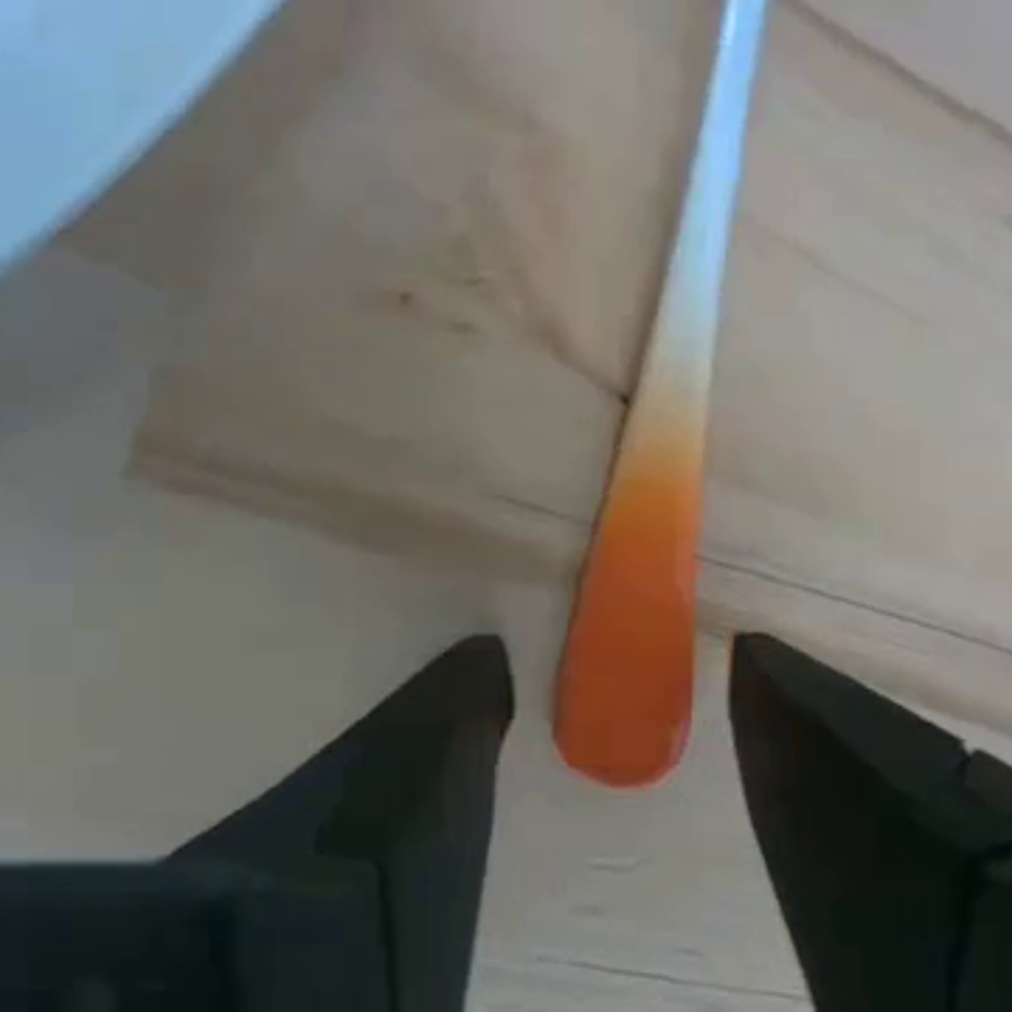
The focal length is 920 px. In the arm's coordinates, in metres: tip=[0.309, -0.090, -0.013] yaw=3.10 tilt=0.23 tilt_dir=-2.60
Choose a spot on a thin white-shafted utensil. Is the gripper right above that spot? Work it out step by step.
Thin white-shafted utensil: at (706, 195)
Spot straight below the gripper: (607, 658)
Gap right in the image ~ 0.012 m
Gap up in the image ~ 0.054 m
Image right, in the arm's axes = (cos(yaw), sin(yaw)) = (cos(3.10), sin(3.10)) = (-0.999, 0.042)
Image up, in the arm's axes = (-sin(yaw), cos(yaw)) = (-0.042, -0.999)
Move = gap right * image right + gap up * image up = 0.012 * (-0.999, 0.042) + 0.054 * (-0.042, -0.999) = (-0.014, -0.053) m
New position = tip + move = (0.309, -0.090) + (-0.014, -0.053) = (0.295, -0.143) m
Distance to move = sqrt((-0.014)**2 + (-0.053)**2) = 0.055 m
Lined up (within 0.02 m)? 0.055 >= 0.02, so no
